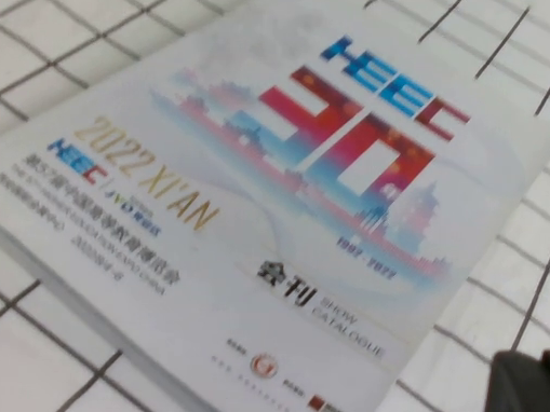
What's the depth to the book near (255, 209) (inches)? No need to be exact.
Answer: 13 in
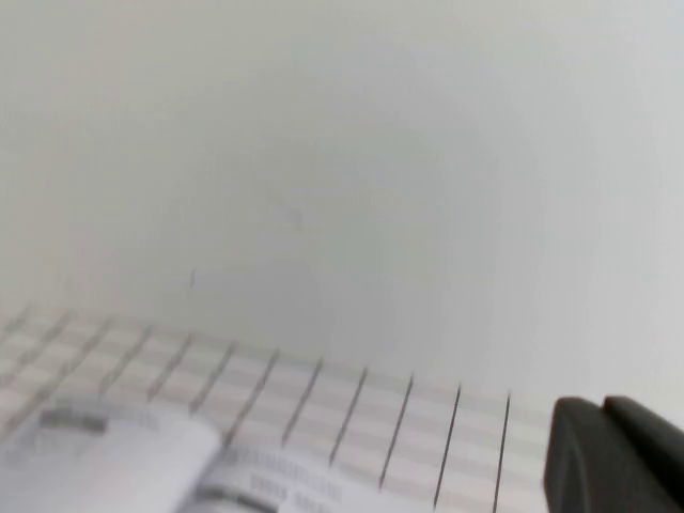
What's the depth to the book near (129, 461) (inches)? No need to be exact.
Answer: 21 in
